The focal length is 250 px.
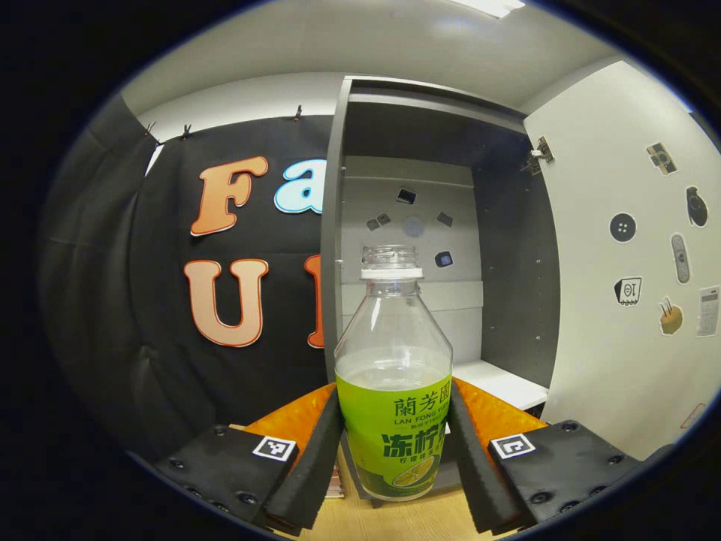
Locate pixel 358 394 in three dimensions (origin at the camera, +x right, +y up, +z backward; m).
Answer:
(-0.003, -0.067, -0.100)

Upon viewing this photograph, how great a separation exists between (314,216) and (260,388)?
635 mm

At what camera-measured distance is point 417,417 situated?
0.092 m

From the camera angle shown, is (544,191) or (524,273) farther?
(524,273)

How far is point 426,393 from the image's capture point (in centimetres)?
9.4

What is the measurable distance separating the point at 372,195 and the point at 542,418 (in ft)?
2.106

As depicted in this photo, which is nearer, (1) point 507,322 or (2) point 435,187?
(1) point 507,322

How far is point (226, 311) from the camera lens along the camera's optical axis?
62.9 centimetres

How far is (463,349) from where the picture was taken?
515 mm

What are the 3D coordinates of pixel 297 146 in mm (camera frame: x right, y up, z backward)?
(-240, 493, -723)

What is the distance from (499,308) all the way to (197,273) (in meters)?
0.841

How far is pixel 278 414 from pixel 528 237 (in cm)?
46.3

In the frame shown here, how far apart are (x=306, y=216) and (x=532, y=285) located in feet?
1.981

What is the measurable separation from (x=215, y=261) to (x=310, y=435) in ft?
2.316

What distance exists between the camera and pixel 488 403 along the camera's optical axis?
93mm

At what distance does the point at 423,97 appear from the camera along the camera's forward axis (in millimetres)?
300

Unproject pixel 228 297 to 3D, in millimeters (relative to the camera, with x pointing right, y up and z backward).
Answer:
(-394, -89, -631)

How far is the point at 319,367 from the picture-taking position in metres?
0.642

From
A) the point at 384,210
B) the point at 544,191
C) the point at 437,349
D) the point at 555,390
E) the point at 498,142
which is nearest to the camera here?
the point at 437,349

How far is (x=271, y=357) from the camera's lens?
635 mm

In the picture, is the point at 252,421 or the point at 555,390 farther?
the point at 252,421

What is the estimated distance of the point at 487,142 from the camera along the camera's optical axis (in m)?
0.385

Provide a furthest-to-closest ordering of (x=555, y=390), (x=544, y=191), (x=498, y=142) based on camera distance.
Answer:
(x=498, y=142), (x=544, y=191), (x=555, y=390)
